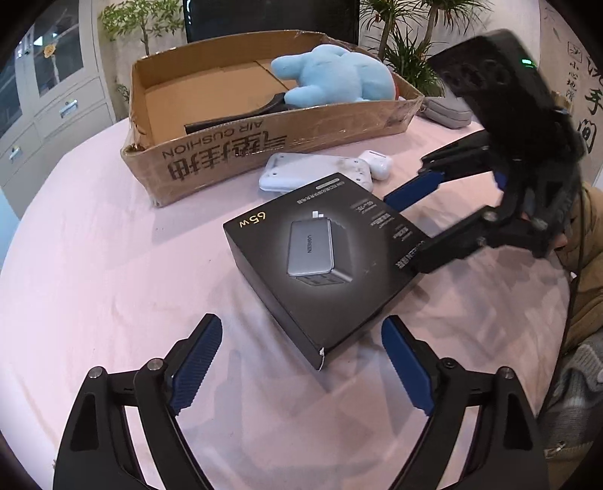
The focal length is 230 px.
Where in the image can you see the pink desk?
[105, 264]

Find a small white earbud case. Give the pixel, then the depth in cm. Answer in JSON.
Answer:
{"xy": [374, 163], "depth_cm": 21.5}

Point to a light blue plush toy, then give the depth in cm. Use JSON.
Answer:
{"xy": [335, 77], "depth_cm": 22.1}

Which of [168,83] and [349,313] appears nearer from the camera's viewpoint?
[349,313]

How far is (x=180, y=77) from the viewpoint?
301mm

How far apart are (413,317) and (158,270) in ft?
0.670

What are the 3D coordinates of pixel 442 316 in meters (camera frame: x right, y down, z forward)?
(0.109, 0.050, 0.150)

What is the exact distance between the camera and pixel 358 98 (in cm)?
23.8

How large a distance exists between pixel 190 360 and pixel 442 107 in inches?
21.24

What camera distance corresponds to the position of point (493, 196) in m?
0.239

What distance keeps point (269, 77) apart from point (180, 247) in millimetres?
352

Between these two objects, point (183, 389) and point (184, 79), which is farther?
point (184, 79)

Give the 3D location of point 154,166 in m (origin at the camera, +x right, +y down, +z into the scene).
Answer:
(-0.118, -0.068, 0.154)

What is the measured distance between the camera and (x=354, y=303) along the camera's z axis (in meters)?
0.112

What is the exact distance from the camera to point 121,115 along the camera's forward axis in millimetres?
747

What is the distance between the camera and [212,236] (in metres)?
0.188

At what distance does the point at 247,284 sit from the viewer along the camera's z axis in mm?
166

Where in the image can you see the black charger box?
(320, 259)

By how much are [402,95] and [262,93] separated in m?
0.226

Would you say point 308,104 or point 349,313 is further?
point 308,104

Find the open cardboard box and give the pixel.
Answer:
(225, 154)

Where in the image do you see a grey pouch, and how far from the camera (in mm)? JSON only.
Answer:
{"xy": [446, 112], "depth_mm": 345}

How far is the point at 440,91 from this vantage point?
101.0 centimetres
